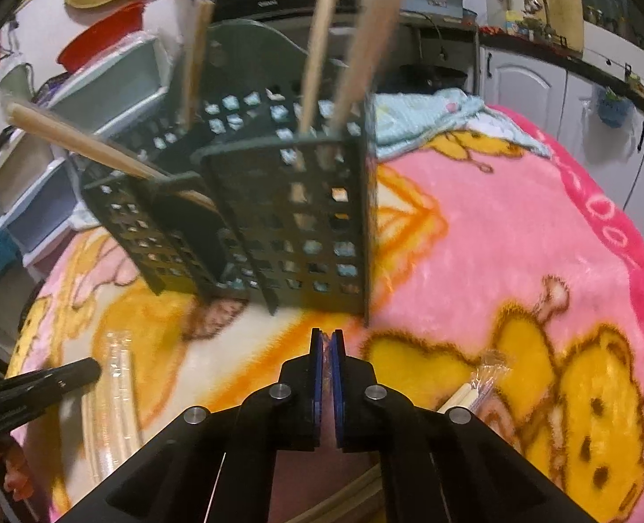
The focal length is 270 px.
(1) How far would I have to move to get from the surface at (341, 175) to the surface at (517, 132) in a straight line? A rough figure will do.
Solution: ~392 millimetres
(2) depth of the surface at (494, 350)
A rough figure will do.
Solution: ~121 millimetres
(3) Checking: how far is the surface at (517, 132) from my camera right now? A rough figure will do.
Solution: ~296 millimetres
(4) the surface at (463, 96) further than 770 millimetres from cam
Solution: No
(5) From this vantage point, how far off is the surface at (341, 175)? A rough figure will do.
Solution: ~87 millimetres
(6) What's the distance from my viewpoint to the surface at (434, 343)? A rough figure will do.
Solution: ~133 millimetres
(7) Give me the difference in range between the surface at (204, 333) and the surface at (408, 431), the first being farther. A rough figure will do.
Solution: ~102 millimetres
